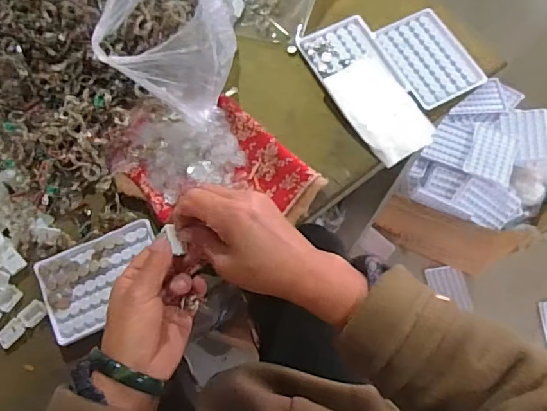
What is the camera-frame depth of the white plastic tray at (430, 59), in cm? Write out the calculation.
Edges: (401, 18), (457, 96)
Physical size across the view ≈ 12.1 cm
Apparent size = √((457 − 401)² + (96 − 18)²) = 96 px
Focal length ≈ 480 px
Depth = focal length × physical size ÷ apparent size = 480 × 12.1 ÷ 96 = 60.5 cm
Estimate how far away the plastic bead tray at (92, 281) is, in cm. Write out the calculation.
Edges: (38, 285), (154, 235)
Physical size across the view ≈ 13.1 cm
Apparent size = √((154 − 38)² + (285 − 235)²) = 126 px
Depth = focal length × physical size ÷ apparent size = 480 × 13.1 ÷ 126 = 49.9 cm
